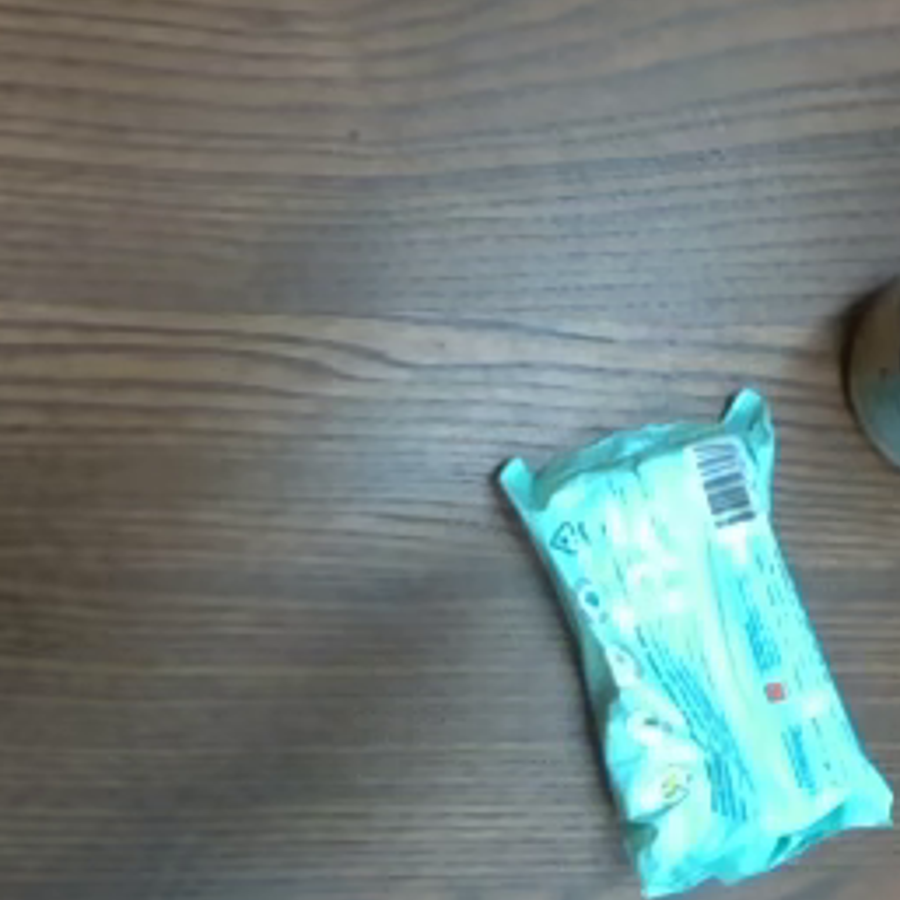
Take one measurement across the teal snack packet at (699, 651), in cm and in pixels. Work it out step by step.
Real size ~ 12.4 cm
Endpoints: (629, 437), (770, 866)
Apparent size = sqrt((770 - 629)**2 + (866 - 437)**2) = 452 px
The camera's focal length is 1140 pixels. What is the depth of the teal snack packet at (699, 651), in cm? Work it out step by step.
Distance from the camera = focal length * real size / apparent size = 1140 * 12.4 / 452 = 31.3 cm
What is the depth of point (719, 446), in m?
0.321
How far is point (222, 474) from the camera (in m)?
0.315
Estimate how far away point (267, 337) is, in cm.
32.0
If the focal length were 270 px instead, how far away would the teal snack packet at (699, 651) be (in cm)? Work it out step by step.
Distance from the camera = focal length * real size / apparent size = 270 * 12.4 / 452 = 7.4 cm
